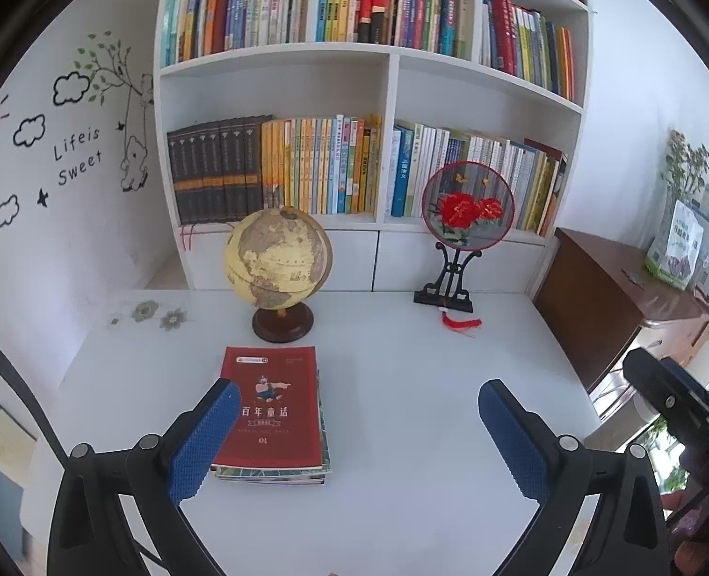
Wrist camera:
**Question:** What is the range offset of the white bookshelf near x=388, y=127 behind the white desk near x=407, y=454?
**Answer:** Along the depth axis, the white bookshelf near x=388, y=127 lies beyond the white desk near x=407, y=454 by 9.7 cm.

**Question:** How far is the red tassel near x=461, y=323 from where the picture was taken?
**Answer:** Measured from the camera, the red tassel near x=461, y=323 is 66.4 cm away.

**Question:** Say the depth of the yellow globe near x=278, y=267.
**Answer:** In camera coordinates, the yellow globe near x=278, y=267 has a depth of 46.0 cm.

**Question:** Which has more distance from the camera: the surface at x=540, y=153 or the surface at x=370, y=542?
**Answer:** Between the surface at x=370, y=542 and the surface at x=540, y=153, the one lying at greater depth is the surface at x=540, y=153.

